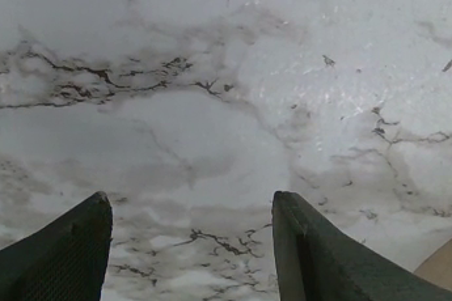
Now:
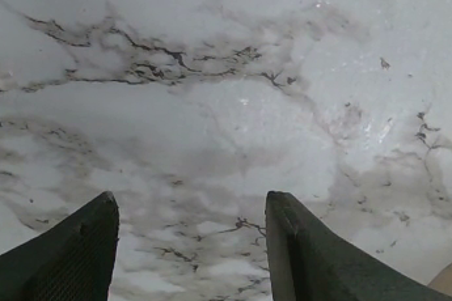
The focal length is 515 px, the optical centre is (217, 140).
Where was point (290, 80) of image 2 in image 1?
[227, 87]
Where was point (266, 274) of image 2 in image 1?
[231, 282]
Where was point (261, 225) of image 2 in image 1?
[218, 235]
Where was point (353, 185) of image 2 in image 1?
[310, 187]
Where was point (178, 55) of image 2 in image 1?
[103, 73]
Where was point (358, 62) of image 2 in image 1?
[299, 62]
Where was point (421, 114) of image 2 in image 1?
[376, 109]
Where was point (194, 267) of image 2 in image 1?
[153, 281]
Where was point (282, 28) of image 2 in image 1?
[211, 35]
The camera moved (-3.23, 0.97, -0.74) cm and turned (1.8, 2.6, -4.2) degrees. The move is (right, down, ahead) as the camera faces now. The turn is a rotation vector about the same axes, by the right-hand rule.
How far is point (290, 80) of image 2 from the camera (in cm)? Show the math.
Same point in image 1: (227, 87)
Lens distortion: small
Without the rotation = (227, 87) rotated by (-1.8, -2.6, 4.2) degrees = (207, 103)
Disparity in x = 207 − 290 = -83 px
Pixels from centre = 207 − 217 = -10 px
Depth = (focal length × move right − pixels from centre × move ahead) ÷ disparity = (515 × (-3.23) − (-10) × (-0.74)) ÷ (-83) = (-1663.45 − 7.4) ÷ (-83) = -1670.85 ÷ (-83) = 20.1 cm
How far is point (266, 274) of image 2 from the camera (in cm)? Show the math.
Same point in image 1: (231, 282)
Lens distortion: small
Without the rotation = (231, 282) rotated by (-1.8, -2.6, 4.2) degrees = (197, 299)
Disparity in x = 197 − 266 = -69 px
Pixels from centre = 197 − 217 = -20 px
Depth = (focal length × move right − pixels from centre × move ahead) ÷ disparity = (515 × (-3.23) − (-20) × (-0.74)) ÷ (-69) = (-1663.45 − 14.8) ÷ (-69) = -1678.25 ÷ (-69) = 24.3 cm
